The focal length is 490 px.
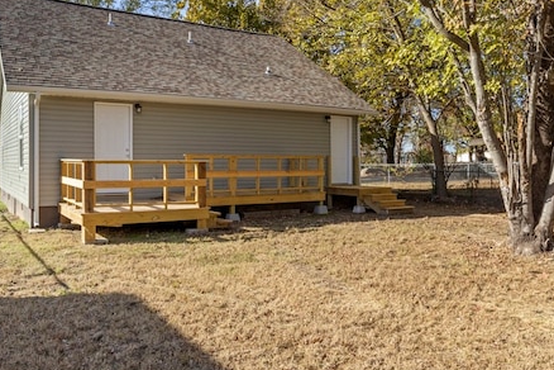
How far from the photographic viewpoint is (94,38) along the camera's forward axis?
11.1 meters

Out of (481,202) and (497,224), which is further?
(481,202)

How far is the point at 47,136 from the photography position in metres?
9.16

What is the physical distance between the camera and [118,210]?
8.04 metres

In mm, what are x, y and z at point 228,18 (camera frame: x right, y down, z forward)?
(-2489, -8467, 24348)

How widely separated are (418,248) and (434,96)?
23.9 ft

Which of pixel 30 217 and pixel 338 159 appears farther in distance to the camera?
pixel 338 159

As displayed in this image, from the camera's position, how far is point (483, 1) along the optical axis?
307 inches

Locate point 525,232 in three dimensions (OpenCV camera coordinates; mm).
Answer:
(3631, 688, 7332)

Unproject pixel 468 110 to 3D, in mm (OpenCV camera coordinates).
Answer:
(6757, -2628, 17444)

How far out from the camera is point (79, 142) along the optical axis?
9.58 metres

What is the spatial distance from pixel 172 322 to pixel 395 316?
2.01m

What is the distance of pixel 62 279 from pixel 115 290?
34.9 inches

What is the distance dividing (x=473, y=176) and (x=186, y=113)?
429 inches

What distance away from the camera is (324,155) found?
1304cm

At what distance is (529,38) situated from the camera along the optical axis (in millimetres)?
7302

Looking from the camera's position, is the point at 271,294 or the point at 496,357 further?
the point at 271,294

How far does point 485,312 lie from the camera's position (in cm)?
472

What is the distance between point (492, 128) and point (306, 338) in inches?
204

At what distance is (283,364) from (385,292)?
212 cm

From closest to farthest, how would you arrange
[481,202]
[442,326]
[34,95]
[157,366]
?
[157,366], [442,326], [34,95], [481,202]

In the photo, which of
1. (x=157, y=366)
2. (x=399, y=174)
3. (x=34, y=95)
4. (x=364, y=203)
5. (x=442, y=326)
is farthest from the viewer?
(x=399, y=174)

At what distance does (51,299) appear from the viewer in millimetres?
4834
